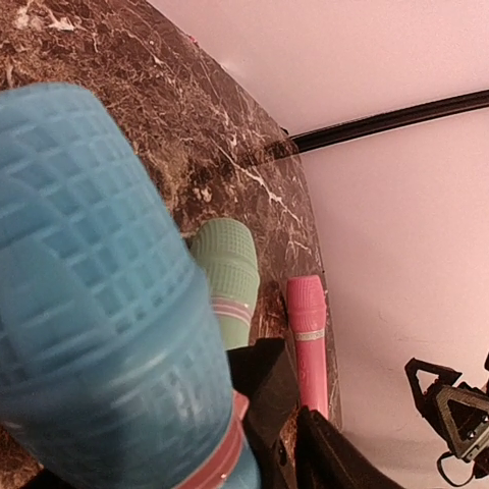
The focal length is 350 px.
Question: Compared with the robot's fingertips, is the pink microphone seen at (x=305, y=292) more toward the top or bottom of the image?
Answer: Top.

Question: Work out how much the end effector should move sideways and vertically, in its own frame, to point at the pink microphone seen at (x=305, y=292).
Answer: Right 11.0 cm, then down 10.5 cm.

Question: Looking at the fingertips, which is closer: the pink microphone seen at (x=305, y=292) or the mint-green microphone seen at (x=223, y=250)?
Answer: The mint-green microphone.

